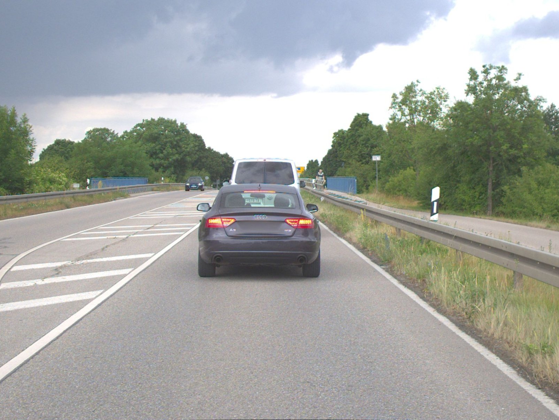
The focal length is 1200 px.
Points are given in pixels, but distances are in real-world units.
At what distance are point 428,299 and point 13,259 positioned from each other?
896 centimetres

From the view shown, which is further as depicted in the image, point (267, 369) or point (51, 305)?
point (51, 305)

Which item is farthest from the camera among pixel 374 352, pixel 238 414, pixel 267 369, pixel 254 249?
pixel 254 249

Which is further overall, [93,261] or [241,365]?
[93,261]

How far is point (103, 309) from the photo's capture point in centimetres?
1358

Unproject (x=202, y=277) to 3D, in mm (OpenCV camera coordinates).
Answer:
(-1145, 999, 17867)

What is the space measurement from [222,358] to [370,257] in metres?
12.4

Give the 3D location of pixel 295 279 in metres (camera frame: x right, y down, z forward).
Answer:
(0.23, 1.01, 17.53)

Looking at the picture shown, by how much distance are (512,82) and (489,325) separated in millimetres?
36385

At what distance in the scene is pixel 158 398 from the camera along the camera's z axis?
820 cm

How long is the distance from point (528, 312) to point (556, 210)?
1197 inches

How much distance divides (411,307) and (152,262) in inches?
300

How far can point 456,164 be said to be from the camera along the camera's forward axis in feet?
170

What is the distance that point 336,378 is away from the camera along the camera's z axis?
360 inches

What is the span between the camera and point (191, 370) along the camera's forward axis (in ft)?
30.9

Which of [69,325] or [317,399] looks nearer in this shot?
[317,399]

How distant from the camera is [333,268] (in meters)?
19.6

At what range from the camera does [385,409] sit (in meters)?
7.89

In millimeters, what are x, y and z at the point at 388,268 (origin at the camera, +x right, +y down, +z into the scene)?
(1786, 948, 19598)

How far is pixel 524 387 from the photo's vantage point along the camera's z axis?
28.6ft

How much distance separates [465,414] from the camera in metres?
7.72

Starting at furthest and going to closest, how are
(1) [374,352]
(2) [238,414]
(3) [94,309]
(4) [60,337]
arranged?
(3) [94,309] → (4) [60,337] → (1) [374,352] → (2) [238,414]

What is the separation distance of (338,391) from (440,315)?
4.81m
